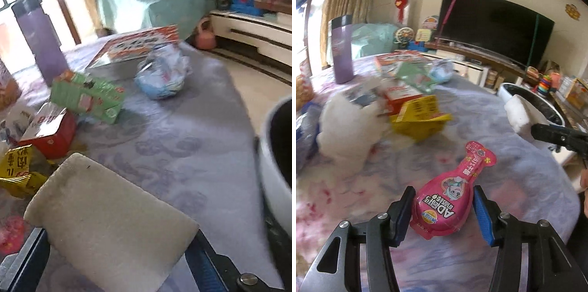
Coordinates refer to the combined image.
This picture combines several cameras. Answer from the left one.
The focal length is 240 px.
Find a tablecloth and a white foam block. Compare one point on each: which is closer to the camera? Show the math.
Tablecloth: at (188, 151), depth: about 19.1 cm
White foam block: at (110, 228), depth: about 10.8 cm
Comparison: 10.8 < 19.1
Answer: white foam block
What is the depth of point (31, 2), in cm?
32.7
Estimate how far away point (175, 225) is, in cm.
10.4
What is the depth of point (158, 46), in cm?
35.0
